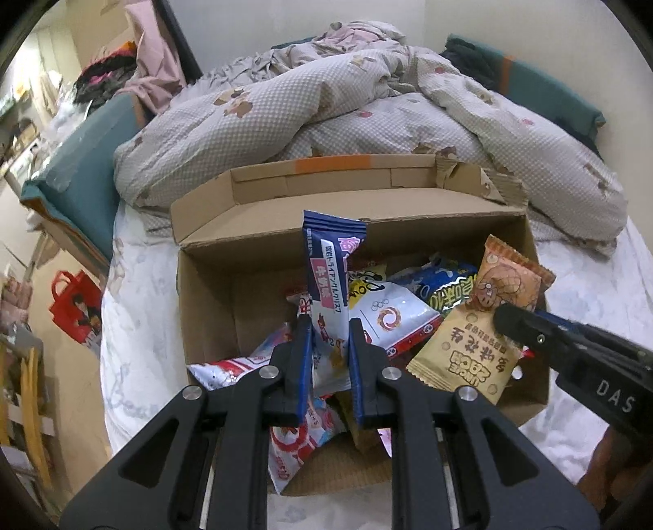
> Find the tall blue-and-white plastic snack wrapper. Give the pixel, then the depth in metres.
(328, 269), 0.102 meters
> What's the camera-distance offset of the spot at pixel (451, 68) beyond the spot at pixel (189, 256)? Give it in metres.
about 0.278 meters
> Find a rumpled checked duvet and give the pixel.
(367, 110)
